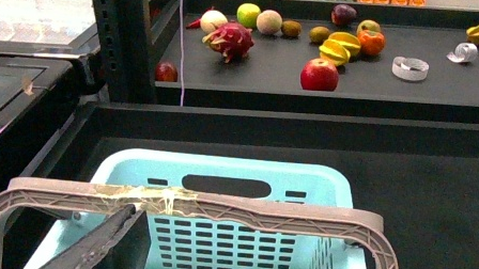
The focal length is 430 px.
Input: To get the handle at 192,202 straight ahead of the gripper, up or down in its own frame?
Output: Down
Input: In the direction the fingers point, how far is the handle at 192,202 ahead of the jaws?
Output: 14 centimetres
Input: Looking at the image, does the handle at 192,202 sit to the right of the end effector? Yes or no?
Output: No
